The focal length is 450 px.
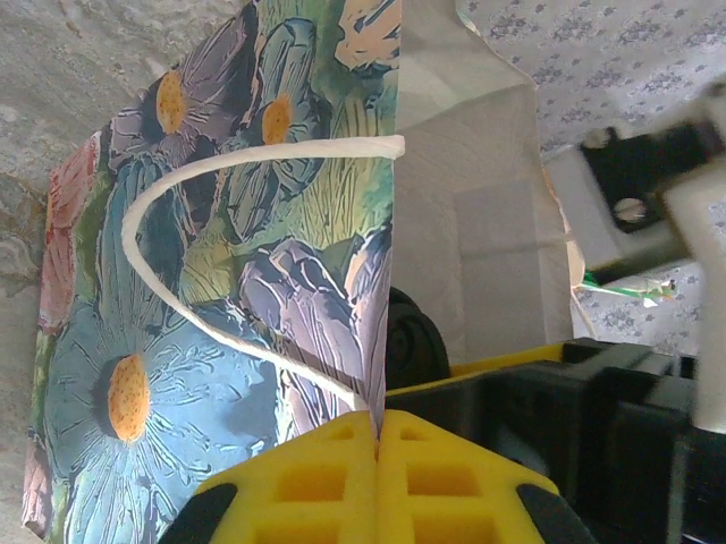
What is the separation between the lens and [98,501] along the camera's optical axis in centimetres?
20.5

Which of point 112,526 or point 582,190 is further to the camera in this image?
point 112,526

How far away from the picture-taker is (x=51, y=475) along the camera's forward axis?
242mm

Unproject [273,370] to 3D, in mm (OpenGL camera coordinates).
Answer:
(-27, -28, -126)

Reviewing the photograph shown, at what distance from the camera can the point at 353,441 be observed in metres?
0.076

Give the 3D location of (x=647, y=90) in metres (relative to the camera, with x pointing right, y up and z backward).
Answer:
(0.435, 0.286, -0.687)

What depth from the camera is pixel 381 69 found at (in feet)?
0.361

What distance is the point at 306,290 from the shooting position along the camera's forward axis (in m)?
0.117

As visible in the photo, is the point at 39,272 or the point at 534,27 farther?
the point at 534,27

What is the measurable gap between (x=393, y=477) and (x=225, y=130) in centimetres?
13.2

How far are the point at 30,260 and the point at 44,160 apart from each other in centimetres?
6.7

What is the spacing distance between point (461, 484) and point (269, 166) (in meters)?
0.099

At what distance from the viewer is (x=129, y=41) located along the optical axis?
340 millimetres

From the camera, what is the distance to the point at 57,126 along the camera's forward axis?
297 mm

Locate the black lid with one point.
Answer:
(414, 340)

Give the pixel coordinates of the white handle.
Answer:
[202,169]

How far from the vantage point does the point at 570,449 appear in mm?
82

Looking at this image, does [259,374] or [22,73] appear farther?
[22,73]

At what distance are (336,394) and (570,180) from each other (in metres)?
0.080
